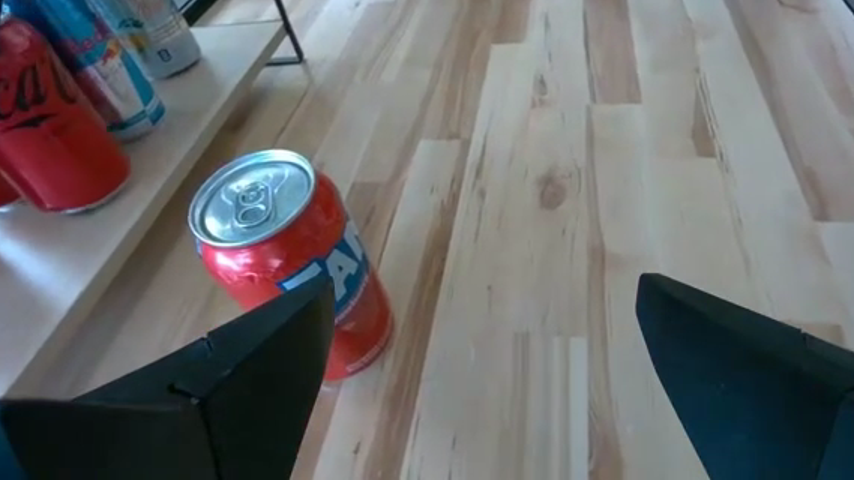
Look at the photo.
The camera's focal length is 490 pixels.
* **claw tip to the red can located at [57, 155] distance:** 0.327 metres.
